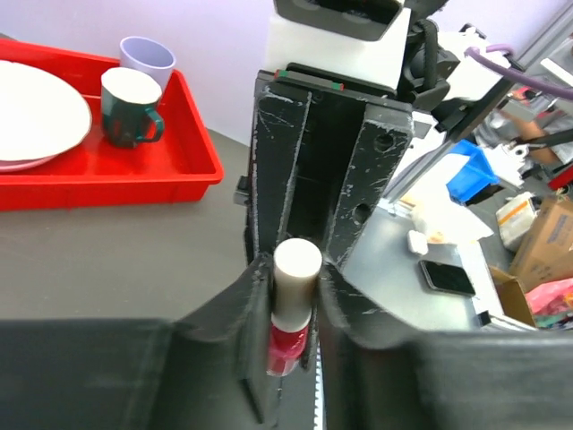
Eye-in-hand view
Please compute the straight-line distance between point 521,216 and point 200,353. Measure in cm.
About 325.1 cm.

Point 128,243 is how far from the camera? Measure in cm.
About 50.7 cm.

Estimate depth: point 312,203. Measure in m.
About 0.181 m.

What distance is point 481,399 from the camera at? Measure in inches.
About 1.1 in.

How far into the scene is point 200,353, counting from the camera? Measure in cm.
About 4.4 cm.

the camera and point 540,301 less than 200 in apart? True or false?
True.

